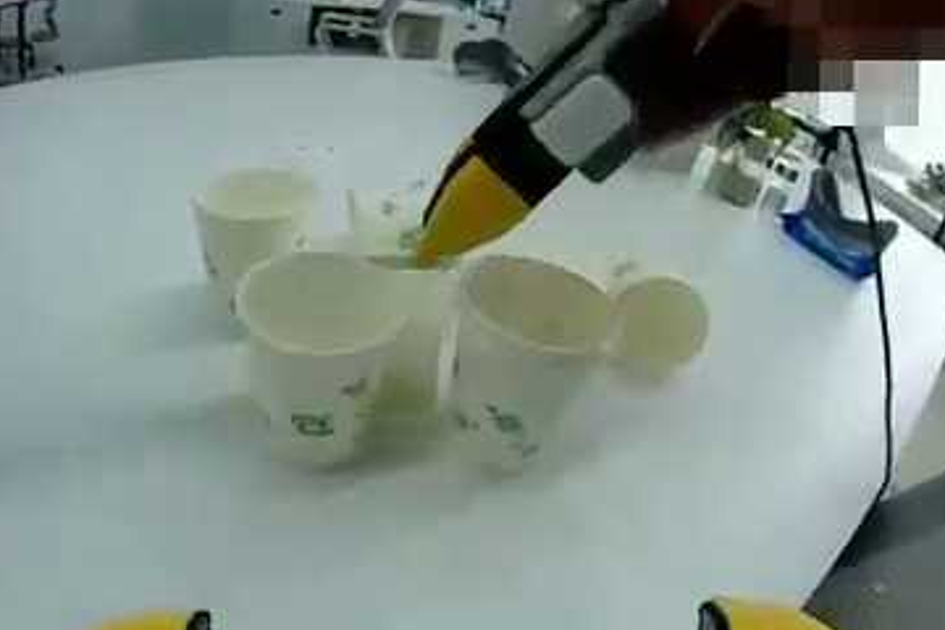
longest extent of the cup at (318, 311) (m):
0.098
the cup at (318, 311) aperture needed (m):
0.055
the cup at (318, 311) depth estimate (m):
0.244
